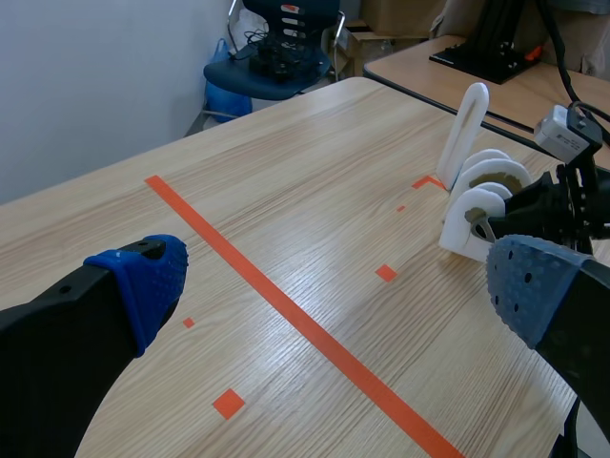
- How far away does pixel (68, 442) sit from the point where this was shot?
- 0.072 meters
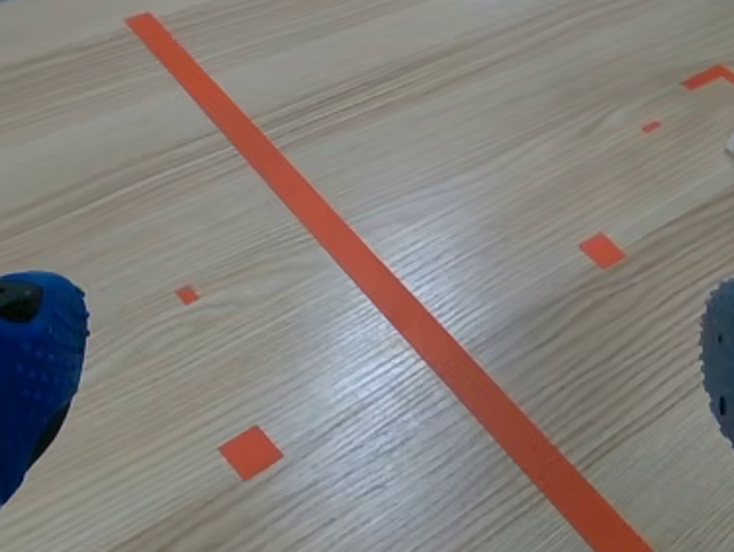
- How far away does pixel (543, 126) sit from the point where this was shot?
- 0.481 meters
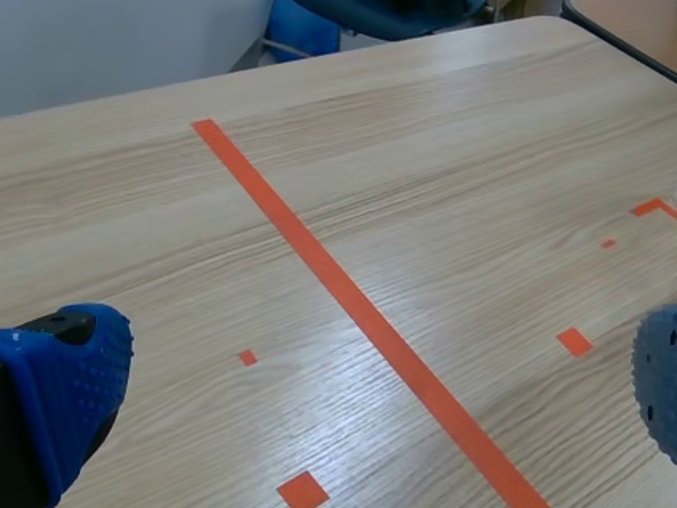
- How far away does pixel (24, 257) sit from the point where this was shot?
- 0.403 meters
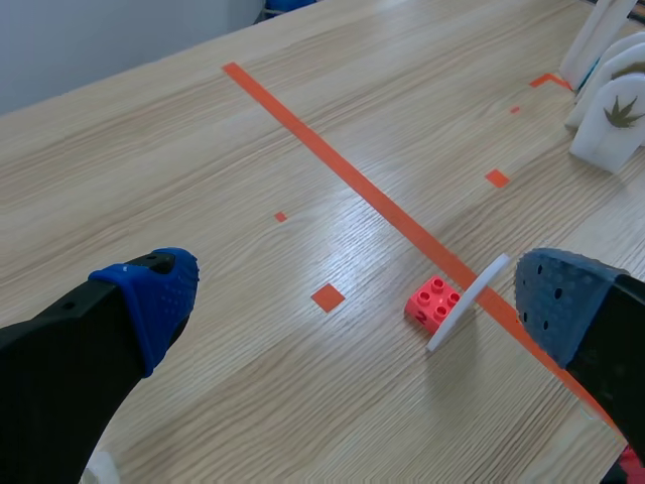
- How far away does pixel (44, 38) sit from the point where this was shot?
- 0.938 meters
